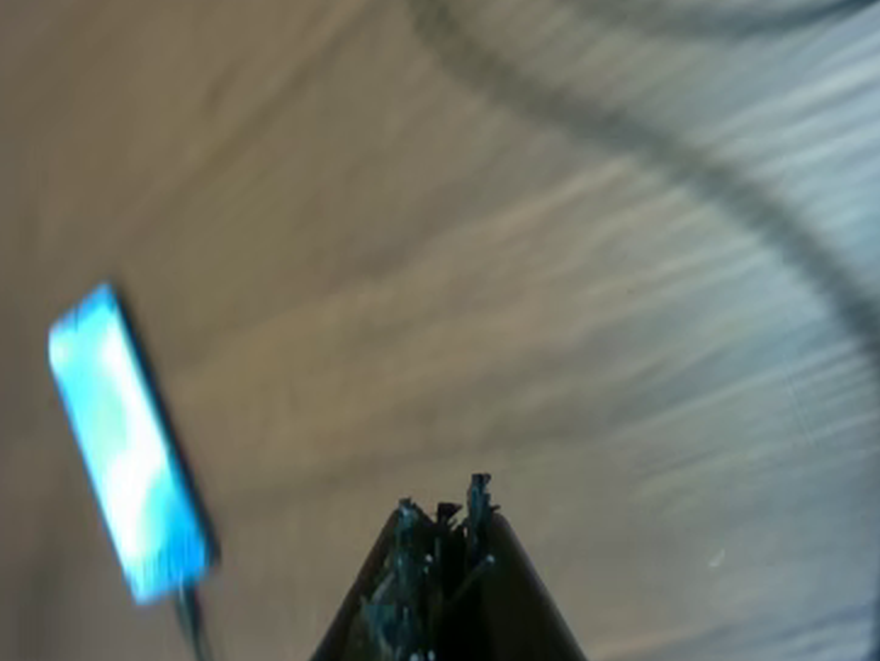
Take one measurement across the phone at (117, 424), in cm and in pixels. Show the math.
Actual size ≈ 16.3 cm
Edge pixels: (74, 310), (180, 586)
Size in the image = sqrt((180 - 74)^2 + (586 - 310)^2) = 296 px
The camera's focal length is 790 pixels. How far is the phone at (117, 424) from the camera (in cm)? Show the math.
Distance = focal length * actual size / size in the image = 790 * 16.3 / 296 = 43.5 cm
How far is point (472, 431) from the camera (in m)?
0.320
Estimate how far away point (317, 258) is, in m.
0.358
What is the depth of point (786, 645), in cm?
26.1
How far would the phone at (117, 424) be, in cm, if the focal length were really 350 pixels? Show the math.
Distance = focal length * actual size / size in the image = 350 * 16.3 / 296 = 19.3 cm
